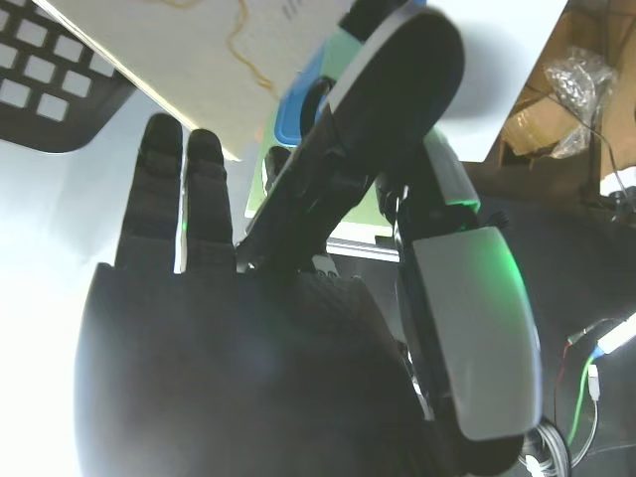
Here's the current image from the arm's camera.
Check whether the distance from the camera to the spot at (x=618, y=202) is below 400 mm.
no
Check whether the distance from the camera to the spot at (x=591, y=90) is below 1800 mm.
yes
Check whether the distance from the camera to the spot at (x=578, y=273) is below 2000 mm.
yes
